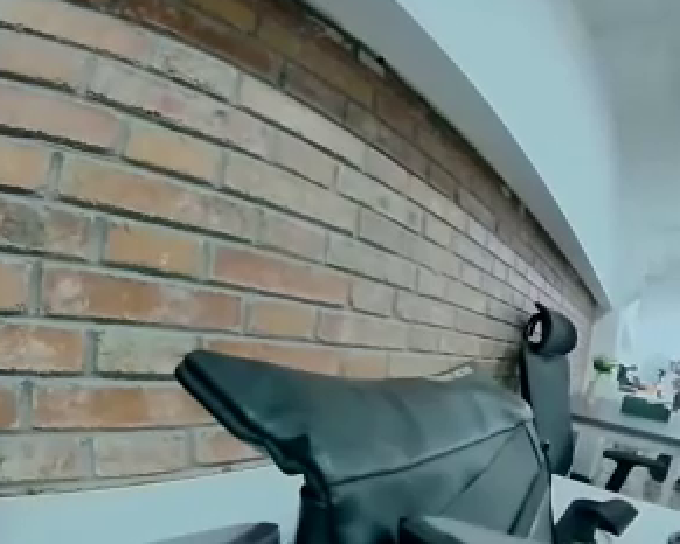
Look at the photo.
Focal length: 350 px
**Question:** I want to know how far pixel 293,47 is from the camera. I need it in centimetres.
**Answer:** 51.6 centimetres.

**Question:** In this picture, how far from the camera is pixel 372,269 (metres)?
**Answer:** 0.625 metres.

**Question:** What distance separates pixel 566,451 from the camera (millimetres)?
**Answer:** 1060 millimetres.

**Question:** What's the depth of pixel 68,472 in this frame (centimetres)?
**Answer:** 28.3 centimetres.

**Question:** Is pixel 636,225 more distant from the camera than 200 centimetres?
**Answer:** Yes.

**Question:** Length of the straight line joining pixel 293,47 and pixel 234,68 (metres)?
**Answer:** 0.115 metres.

